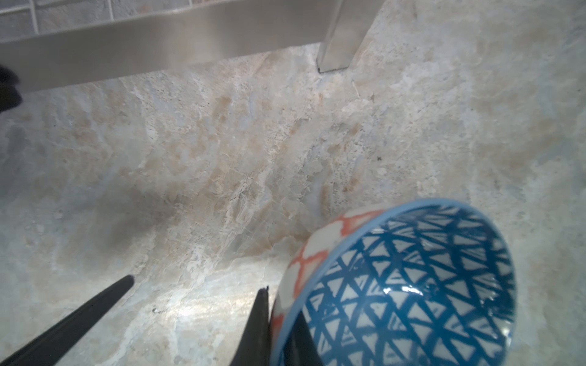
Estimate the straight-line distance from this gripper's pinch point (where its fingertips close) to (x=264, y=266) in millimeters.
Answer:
47

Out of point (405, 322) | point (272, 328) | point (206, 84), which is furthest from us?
point (206, 84)

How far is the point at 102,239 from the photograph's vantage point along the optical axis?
14.3 cm

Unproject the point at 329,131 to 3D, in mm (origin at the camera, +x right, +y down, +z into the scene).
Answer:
(35, -32, 137)

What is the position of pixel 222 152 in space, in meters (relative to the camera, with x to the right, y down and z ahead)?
(-0.037, -0.019, 0.140)

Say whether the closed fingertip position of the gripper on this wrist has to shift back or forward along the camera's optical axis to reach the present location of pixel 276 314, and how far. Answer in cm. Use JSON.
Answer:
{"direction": "back", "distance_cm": 2.5}

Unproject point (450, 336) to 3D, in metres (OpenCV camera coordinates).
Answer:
(0.087, 0.072, 0.103)

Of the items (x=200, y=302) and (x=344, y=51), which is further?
(x=200, y=302)

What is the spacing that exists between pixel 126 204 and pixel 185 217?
0.04m

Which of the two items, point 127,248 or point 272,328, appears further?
point 127,248

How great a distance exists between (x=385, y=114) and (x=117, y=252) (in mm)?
203

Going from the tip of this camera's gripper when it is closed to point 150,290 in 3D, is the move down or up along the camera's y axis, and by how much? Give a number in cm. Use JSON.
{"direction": "down", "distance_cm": 2.0}

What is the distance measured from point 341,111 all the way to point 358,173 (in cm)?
4.0

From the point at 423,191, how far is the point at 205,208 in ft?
0.48

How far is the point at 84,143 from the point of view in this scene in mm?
143

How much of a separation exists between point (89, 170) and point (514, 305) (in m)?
0.25

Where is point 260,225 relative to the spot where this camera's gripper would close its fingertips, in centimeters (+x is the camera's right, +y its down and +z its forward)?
(-1.1, -2.3, 4.6)

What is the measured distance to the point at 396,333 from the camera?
113 mm

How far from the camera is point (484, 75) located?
0.437 feet

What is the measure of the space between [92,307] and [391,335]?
146 mm

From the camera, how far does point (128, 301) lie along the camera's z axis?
0.472ft

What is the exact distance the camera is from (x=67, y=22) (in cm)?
14.1

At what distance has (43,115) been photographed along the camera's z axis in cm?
14.3

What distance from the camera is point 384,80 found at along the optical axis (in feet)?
0.44

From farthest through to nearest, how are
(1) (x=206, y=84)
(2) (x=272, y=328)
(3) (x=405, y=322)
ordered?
(1) (x=206, y=84) > (3) (x=405, y=322) > (2) (x=272, y=328)

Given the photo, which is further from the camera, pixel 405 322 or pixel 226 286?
pixel 226 286

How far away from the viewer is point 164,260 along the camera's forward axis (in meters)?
0.14
